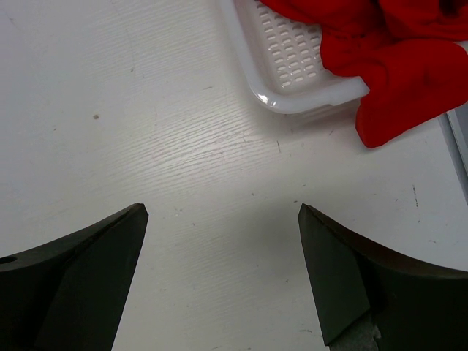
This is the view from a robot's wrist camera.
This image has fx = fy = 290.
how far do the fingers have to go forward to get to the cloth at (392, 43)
184 mm
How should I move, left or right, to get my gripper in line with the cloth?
right
